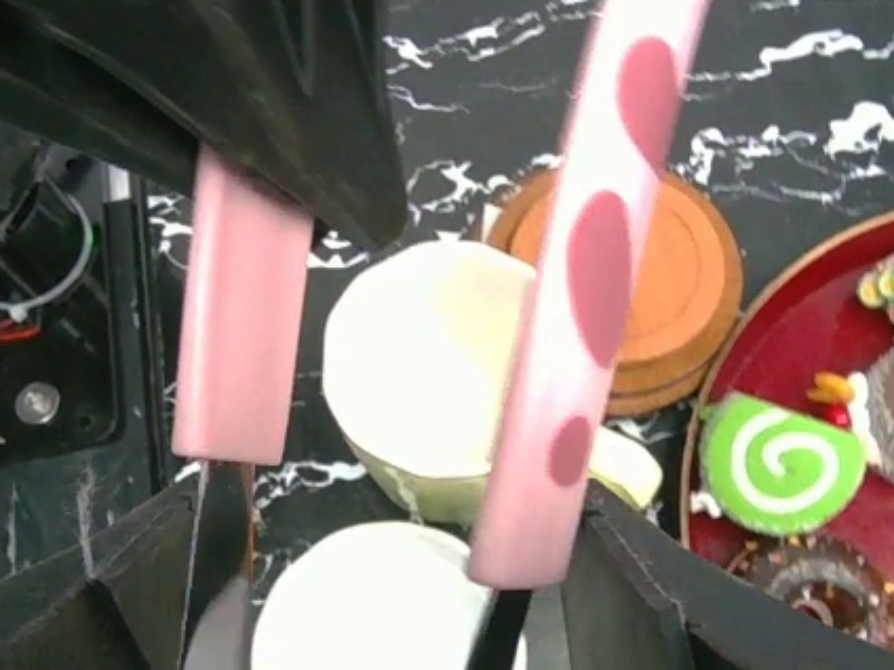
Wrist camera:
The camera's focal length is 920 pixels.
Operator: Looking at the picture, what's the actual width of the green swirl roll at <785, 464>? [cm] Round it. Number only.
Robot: 6
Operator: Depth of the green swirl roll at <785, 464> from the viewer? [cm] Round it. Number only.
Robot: 35
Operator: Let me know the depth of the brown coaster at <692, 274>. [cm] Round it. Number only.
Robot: 38
